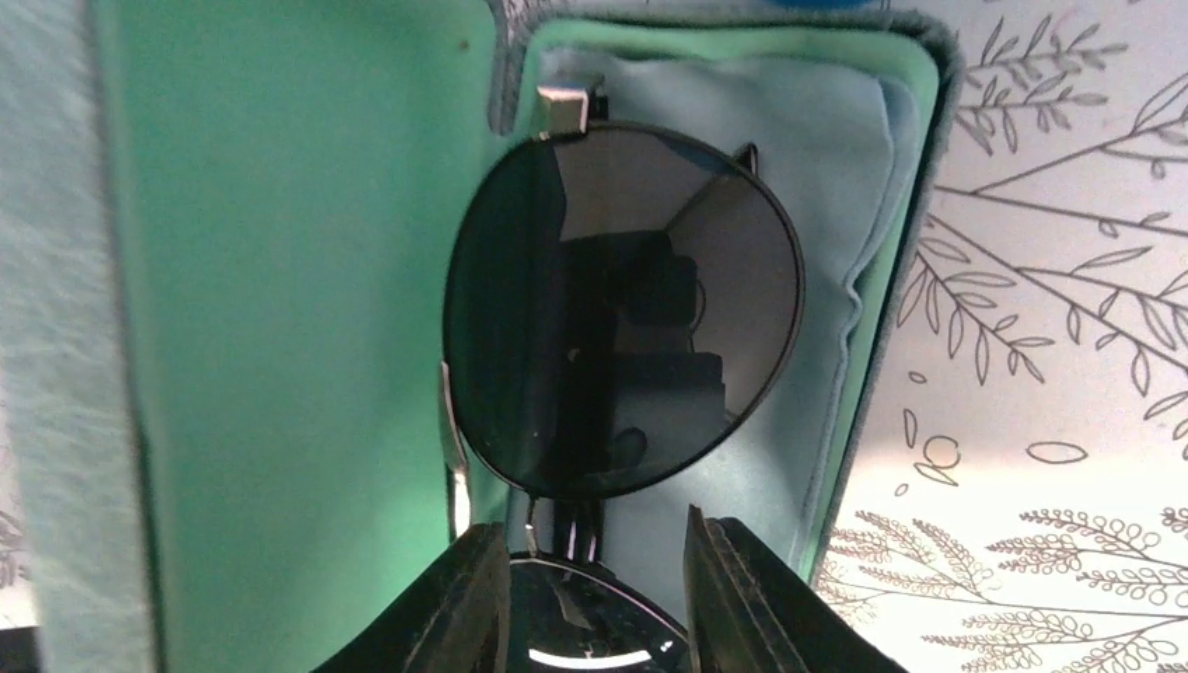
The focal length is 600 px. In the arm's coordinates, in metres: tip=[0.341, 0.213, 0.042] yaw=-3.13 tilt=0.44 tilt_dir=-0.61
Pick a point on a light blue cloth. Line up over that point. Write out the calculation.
Light blue cloth: pixel (827, 118)
Where the gripper would land: (659, 485)
Gap right in the image ≈ 0.029 m
Gap up in the image ≈ 0.067 m
Image right, in the arm's axes = (cos(yaw), sin(yaw)) = (cos(-3.13), sin(-3.13)) = (-1.000, -0.012)
Image up, in the arm's axes = (-sin(yaw), cos(yaw)) = (0.012, -1.000)
Move = gap right × image right + gap up × image up = 0.029 × (-1.000, -0.012) + 0.067 × (0.012, -1.000) = (-0.028, -0.067) m
New position = tip + move = (0.341, 0.213) + (-0.028, -0.067) = (0.313, 0.146) m
Length of the move = √((-0.028)² + (-0.067)²) = 0.073 m
Lined up before the move (within 0.02 m)? 0.073 ≥ 0.02, so no
